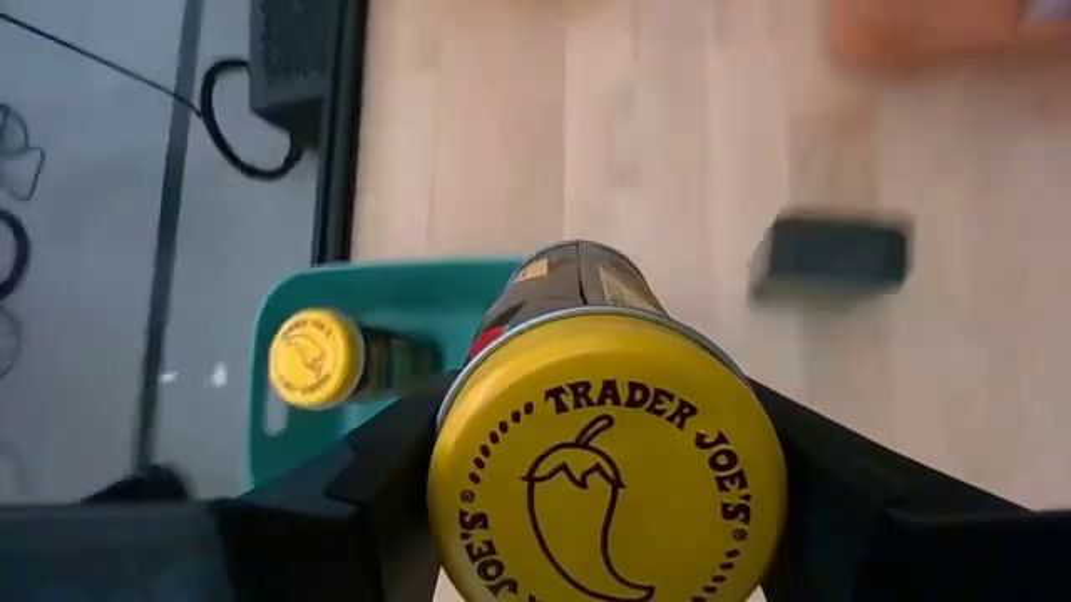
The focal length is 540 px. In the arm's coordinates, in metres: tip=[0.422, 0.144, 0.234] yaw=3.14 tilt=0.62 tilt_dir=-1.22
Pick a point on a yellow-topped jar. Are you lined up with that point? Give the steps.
Yellow-topped jar: pixel (606, 477)
Going straight down, the gripper lands at: (589, 400)
Error right in the picture ~ 0.008 m
Error up in the picture ~ -0.012 m
Picture right, in the arm's axes = (cos(yaw), sin(yaw)) = (cos(3.14), sin(3.14)) = (-1.000, 0.002)
Picture up, in the arm's axes = (-sin(yaw), cos(yaw)) = (-0.002, -1.000)
Move = error right * picture right + error up * picture up = 0.008 * (-1.000, 0.002) + (-0.012) * (-0.002, -1.000) = (-0.008, 0.012) m
Target = tip + move = (0.422, 0.144) + (-0.008, 0.012) = (0.414, 0.156) m
Length of the move = sqrt((-0.008)**2 + 0.012**2) = 0.014 m
Lined up (within 0.02 m)? 0.014 < 0.02, so yes
